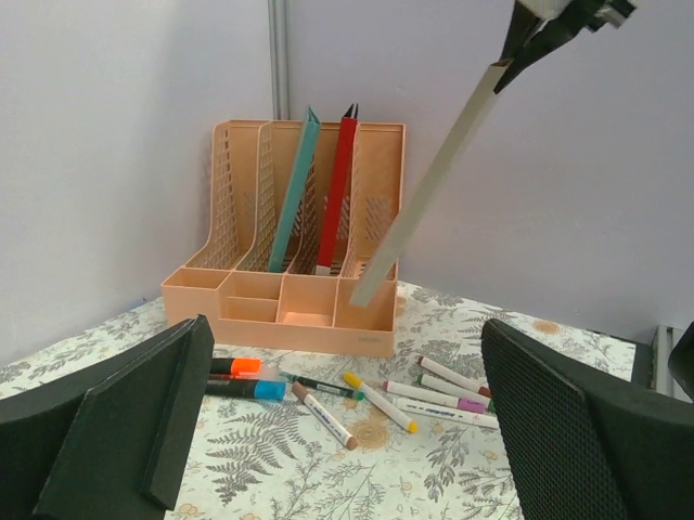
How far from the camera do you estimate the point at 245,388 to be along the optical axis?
0.56 metres

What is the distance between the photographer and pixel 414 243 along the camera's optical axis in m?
0.91

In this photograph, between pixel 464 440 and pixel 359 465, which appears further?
pixel 464 440

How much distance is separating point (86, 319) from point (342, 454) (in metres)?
0.47

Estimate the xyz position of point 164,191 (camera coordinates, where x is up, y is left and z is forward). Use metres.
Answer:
(0.114, 0.304, 0.776)

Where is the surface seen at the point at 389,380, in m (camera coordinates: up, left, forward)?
(-0.155, -0.055, 0.596)

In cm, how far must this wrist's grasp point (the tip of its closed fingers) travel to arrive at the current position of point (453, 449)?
40.1

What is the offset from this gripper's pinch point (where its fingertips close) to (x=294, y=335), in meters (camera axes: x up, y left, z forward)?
(-0.085, 0.072, 0.501)

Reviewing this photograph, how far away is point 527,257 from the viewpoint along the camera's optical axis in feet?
2.65

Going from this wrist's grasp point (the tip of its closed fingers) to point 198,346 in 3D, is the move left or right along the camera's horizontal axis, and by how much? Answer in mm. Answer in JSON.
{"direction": "left", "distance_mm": 42}

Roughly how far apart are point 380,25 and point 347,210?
1.084 feet

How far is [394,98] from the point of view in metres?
0.84

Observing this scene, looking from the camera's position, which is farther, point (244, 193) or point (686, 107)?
point (244, 193)

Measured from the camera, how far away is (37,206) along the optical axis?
614 mm

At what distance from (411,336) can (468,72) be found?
441 millimetres

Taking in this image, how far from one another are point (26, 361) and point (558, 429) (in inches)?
28.56

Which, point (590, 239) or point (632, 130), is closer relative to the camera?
point (632, 130)

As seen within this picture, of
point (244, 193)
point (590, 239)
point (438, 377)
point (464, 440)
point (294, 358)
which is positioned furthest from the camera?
point (244, 193)

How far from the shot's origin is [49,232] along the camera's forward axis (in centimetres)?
63.4

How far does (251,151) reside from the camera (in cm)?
87.3

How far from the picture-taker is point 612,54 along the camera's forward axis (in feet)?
2.16

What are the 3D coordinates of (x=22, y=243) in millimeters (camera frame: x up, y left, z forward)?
(22, 426, 609)

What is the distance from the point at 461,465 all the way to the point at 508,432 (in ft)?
1.29

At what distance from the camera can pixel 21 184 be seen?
592 mm

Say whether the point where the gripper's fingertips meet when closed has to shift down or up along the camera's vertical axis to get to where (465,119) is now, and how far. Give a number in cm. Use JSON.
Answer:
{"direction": "up", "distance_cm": 13.6}

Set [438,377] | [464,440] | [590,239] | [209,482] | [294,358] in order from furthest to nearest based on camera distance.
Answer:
1. [590,239]
2. [294,358]
3. [438,377]
4. [464,440]
5. [209,482]

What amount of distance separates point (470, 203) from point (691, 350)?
45.7 cm
